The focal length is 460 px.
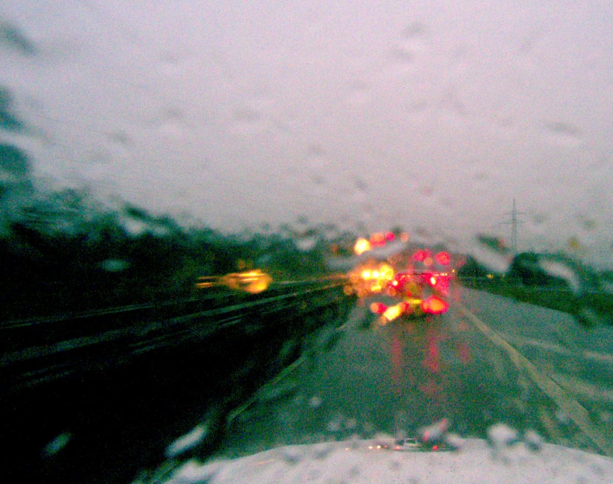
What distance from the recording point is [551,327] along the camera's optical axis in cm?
1566

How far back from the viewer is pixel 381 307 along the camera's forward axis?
41.8 feet

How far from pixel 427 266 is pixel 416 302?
1.05 meters

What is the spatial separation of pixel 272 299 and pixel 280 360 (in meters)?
2.99

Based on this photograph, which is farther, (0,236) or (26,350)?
(0,236)

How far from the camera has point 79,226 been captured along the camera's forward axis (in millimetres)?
26641

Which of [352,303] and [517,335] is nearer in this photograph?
[517,335]

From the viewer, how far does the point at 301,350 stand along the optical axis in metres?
8.77

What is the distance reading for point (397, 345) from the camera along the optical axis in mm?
12476

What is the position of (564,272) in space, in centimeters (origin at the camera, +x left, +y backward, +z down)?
(-952, -1555, 108)

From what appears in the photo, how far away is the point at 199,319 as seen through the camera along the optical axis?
8355mm

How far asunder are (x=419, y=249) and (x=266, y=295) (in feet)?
16.1

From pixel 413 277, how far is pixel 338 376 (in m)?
6.72

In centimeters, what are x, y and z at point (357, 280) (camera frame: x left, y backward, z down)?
(-284, -2492, 206)

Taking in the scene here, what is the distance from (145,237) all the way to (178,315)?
28.2m

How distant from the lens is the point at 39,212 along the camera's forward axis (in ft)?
78.8

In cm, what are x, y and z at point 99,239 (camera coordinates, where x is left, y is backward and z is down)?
(1089, -2860, -3)

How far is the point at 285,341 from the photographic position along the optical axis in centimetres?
916

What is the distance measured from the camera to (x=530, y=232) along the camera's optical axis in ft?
53.1

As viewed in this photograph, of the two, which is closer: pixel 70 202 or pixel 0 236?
pixel 0 236

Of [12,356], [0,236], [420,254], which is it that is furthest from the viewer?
[0,236]

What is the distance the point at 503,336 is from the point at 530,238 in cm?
864

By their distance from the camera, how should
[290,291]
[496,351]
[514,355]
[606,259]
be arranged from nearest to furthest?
1. [514,355]
2. [496,351]
3. [290,291]
4. [606,259]
